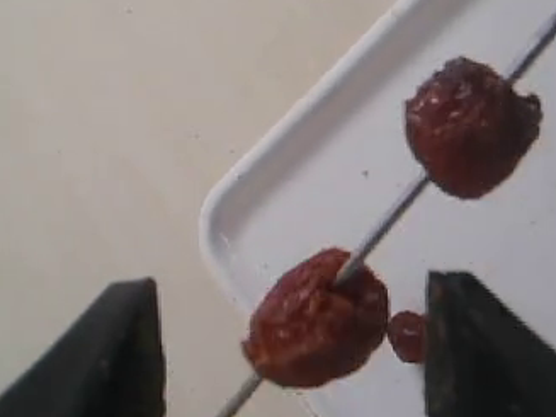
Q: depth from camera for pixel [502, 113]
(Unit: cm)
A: 11.5
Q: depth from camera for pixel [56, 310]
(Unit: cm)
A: 44.7
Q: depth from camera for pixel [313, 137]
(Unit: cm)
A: 36.2
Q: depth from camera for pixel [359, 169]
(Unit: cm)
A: 35.5
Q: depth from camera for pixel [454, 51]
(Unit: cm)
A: 32.9
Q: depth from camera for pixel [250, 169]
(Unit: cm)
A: 37.4
